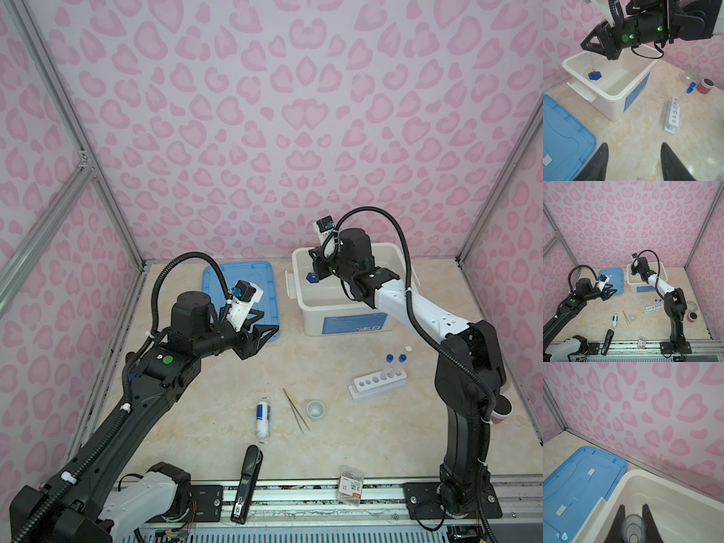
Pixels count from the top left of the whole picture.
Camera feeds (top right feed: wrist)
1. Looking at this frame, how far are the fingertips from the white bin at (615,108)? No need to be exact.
23 centimetres.
